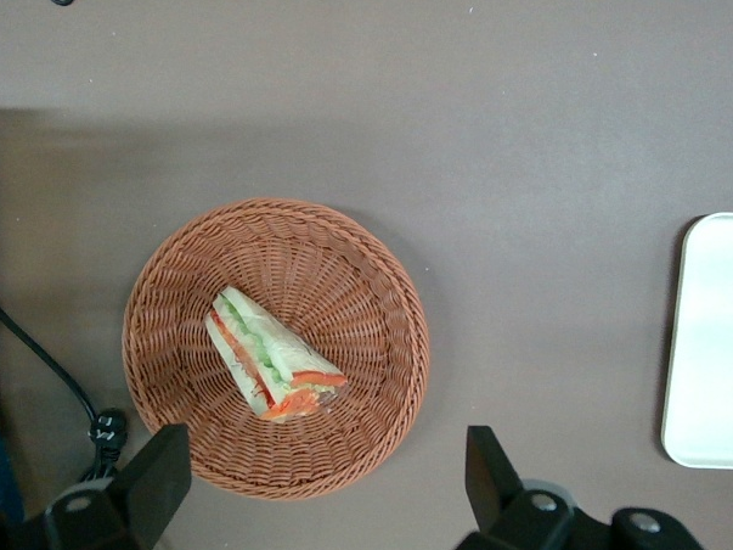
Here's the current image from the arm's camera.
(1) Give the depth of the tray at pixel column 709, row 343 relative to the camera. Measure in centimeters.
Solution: 48 centimeters
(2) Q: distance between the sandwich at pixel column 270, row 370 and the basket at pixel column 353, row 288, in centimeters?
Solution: 13 centimeters
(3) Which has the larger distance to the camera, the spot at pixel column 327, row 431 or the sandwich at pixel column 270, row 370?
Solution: the spot at pixel column 327, row 431
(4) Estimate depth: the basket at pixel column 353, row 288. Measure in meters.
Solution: 0.47 meters
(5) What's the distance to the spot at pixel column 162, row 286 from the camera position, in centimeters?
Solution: 45 centimeters
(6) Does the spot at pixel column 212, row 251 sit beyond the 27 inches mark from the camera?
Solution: no
